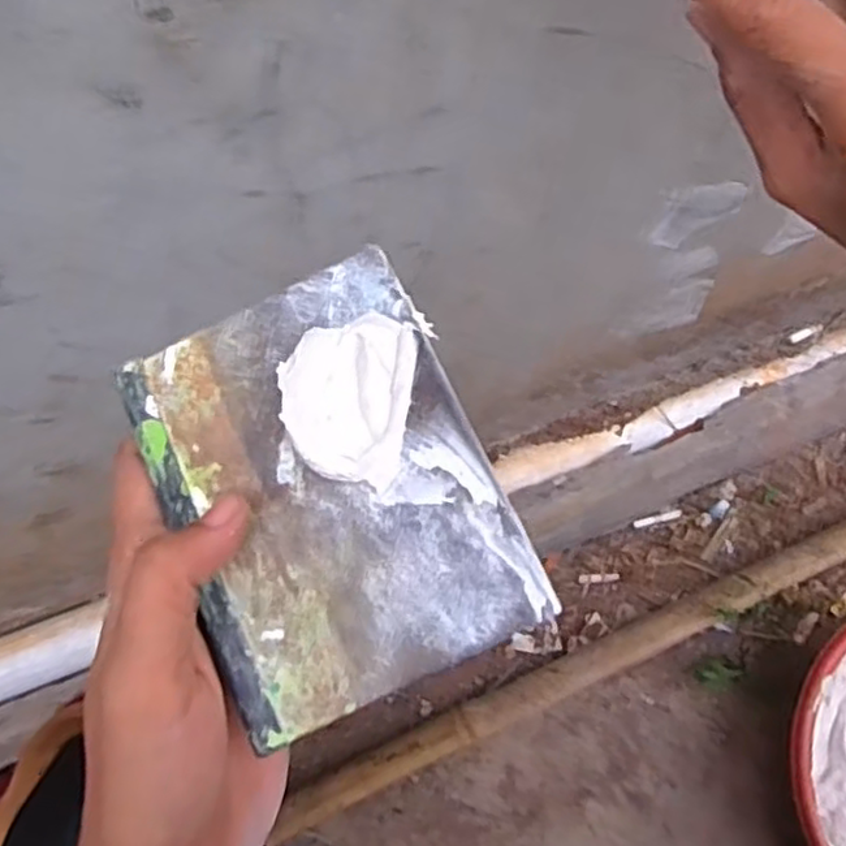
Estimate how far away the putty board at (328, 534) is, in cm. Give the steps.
Opposite edges: (237, 313), (413, 685)
Actual span ≈ 11.4 cm
Span in the image = √((413 − 237)² + (685 − 313)²) = 412 px
Focal length ≈ 840 px
Distance from the camera = focal length × actual span ÷ span in the image = 840 × 11.4 ÷ 412 = 23.2 cm
